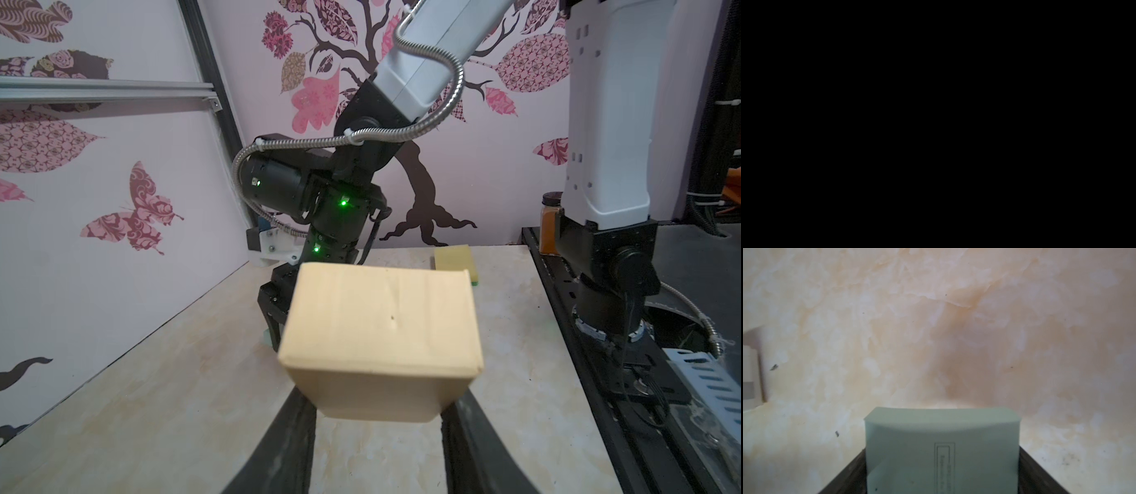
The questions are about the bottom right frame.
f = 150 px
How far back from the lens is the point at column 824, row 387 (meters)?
0.183 meters
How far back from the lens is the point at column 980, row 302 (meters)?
0.146 meters
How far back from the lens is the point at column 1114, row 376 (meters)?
0.122 meters
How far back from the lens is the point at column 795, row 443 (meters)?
0.190 meters
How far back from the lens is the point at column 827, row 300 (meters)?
0.186 meters
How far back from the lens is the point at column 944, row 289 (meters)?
0.154 meters
